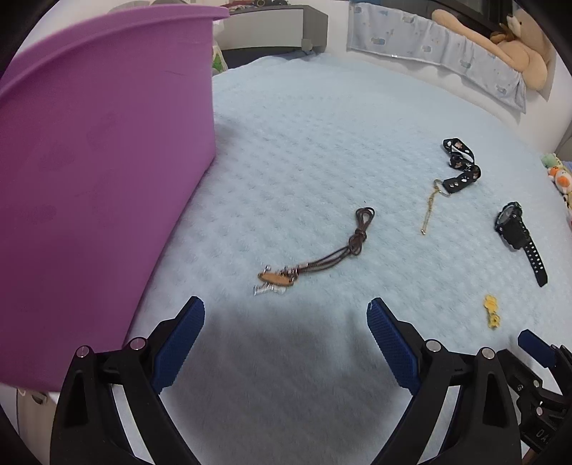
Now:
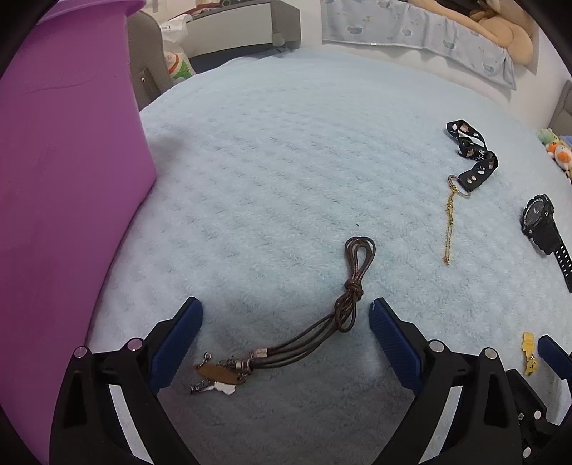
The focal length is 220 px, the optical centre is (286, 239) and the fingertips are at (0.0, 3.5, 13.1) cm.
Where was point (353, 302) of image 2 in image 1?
[360, 242]
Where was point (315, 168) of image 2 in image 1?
[337, 163]
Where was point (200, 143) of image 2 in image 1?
[250, 134]
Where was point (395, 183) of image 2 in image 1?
[391, 179]
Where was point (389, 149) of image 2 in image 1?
[390, 155]
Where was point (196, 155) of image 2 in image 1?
[248, 142]
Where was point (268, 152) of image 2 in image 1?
[304, 148]
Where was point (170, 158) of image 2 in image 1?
[226, 142]
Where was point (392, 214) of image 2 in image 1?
[387, 198]
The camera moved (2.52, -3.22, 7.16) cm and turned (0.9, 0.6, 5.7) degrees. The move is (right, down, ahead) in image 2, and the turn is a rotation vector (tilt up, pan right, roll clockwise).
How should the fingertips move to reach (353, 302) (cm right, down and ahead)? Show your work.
Same point in image 1: (360, 242)
Lens distortion: small
Corrected for the turn = (360, 242) rotated by (-0.9, -0.6, -5.7) degrees = (358, 238)
Disparity in y = 238 - 302 = -64 px
Pixels from centre = 238 - 239 = -1 px
Depth = (focal length · move down - pixels from centre · move ahead) / disparity = (220 · (-3.22) - (-1) · 7.16) / (-64) = (-708.4 - (-7.16)) / (-64) = -701.24 / (-64) = 11.0 cm
Right of the camera ≈ 3.6 cm
Down from the camera ≈ 3.4 cm
Offset = (right, down, depth) - fingertips = (3.6, 3.4, 11.0) - (0.0, 3.5, 13.1) = (3.6, -0.1, -2.1) cm
Between the fingers? maybe
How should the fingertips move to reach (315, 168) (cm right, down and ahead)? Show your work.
Same point in image 1: (337, 163)
Lens distortion: too large to triangulate
Estimated depth ≈ 17.2 cm
Right of the camera ≈ 2.4 cm
Down from the camera ≈ -5.8 cm
Offset = (right, down, depth) - fingertips = (2.4, -5.8, 17.2) - (0.0, 3.5, 13.1) = (2.4, -9.3, 4.1) cm
Between the fingers? no
